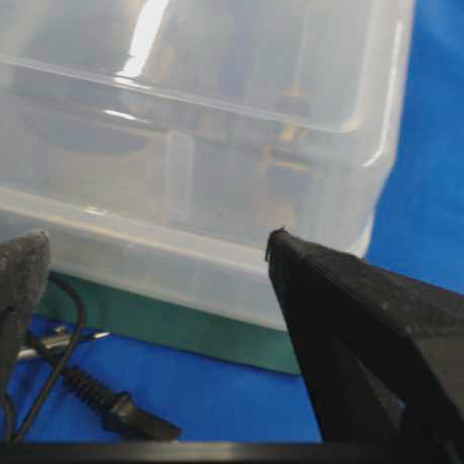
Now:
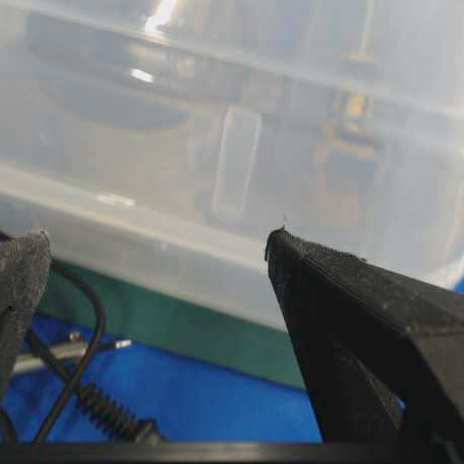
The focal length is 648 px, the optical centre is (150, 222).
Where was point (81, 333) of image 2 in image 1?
[66, 327]
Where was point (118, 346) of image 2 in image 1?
[97, 337]
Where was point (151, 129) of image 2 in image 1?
[113, 152]
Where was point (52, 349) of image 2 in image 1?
[42, 341]
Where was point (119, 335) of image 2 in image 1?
[98, 328]
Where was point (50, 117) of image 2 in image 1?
[35, 146]
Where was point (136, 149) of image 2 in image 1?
[103, 168]
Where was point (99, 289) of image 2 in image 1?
[80, 291]
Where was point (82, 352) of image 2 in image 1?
[67, 342]
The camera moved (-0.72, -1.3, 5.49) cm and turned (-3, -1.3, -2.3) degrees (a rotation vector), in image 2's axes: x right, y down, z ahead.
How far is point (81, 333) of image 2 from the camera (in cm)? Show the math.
In image 1: (66, 327)
Lens distortion: small
Without the rotation = (66, 327) rotated by (3, 1.3, 2.3) degrees = (78, 289)
Shift in y = 289 - 333 = -44 px
Pixels from centre = 289 - 222 = 67 px
Depth = (focal length × move down - pixels from centre × move ahead) / shift = (648 × (-1.3) - 67 × 5.49) / (-44) = (-842.4 - 367.83) / (-44) = -1210.23 / (-44) = 27.5 cm
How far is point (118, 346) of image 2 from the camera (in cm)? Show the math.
In image 1: (97, 337)
Lens distortion: small
Without the rotation = (97, 337) rotated by (3, 1.3, 2.3) degrees = (108, 300)
Shift in y = 300 - 346 = -46 px
Pixels from centre = 300 - 222 = 78 px
Depth = (focal length × move down - pixels from centre × move ahead) / shift = (648 × (-1.3) - 78 × 5.49) / (-46) = (-842.4 - 428.22) / (-46) = -1270.62 / (-46) = 27.6 cm
